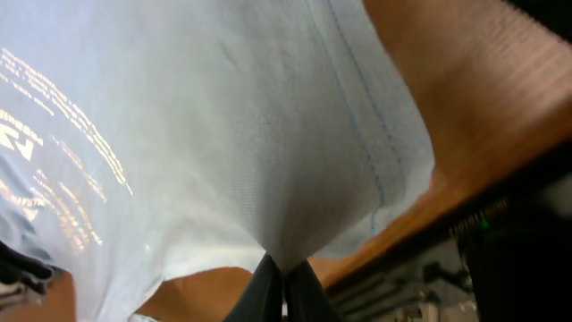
Question: I need the actual distance from the point at (x=222, y=32) to the point at (x=297, y=284), not the on-screen one.
Answer: Approx. 15.6 centimeters.

Question: So how far away from us is the point at (x=430, y=59) in this picture?
Answer: Approx. 15.7 centimeters.

Question: Which one is more distant from the lens: the point at (x=222, y=32) or the point at (x=297, y=284)?
Answer: The point at (x=222, y=32).

Question: How long would a straight line from the point at (x=480, y=65) to the point at (x=430, y=59) be?
Answer: Approx. 2.5 centimeters.

Question: Is the point at (x=166, y=106) further away from the camera than the point at (x=480, y=65)?
Answer: Yep.

Question: What is the depth value of the point at (x=435, y=104)?
Answer: Approx. 17.2 centimeters.

